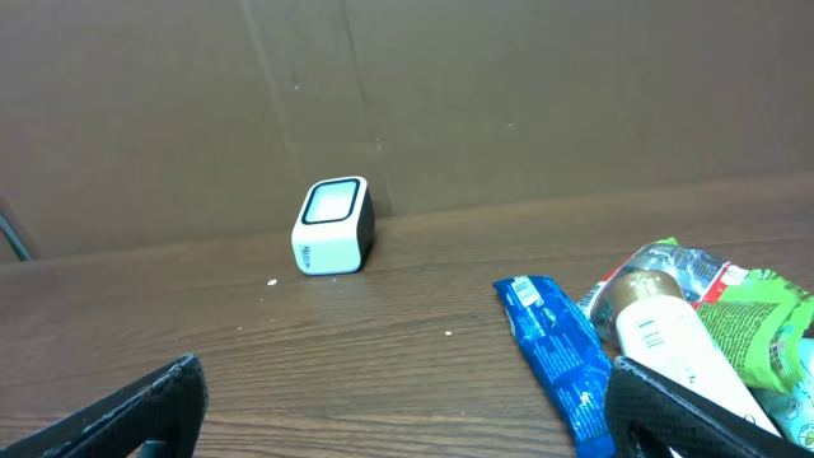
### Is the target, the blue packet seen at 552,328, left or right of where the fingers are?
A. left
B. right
B

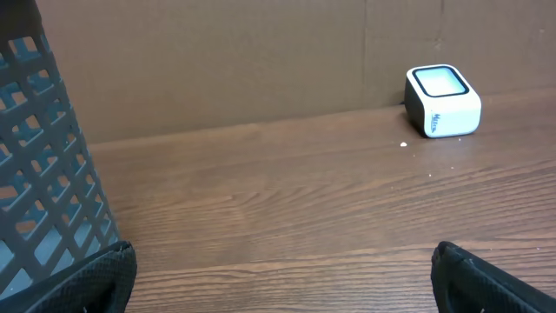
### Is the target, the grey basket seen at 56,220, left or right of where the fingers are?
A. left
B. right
A

